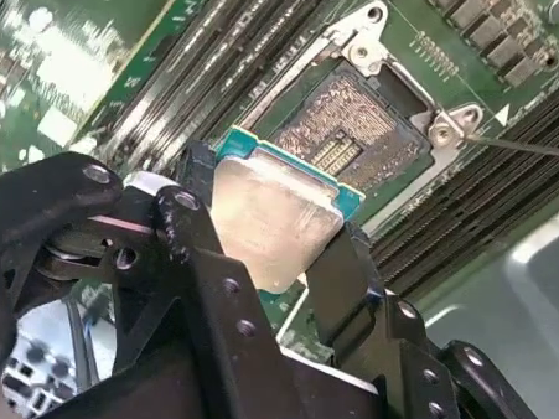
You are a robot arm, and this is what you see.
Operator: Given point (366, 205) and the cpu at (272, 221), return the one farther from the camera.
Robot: Point (366, 205) is further.
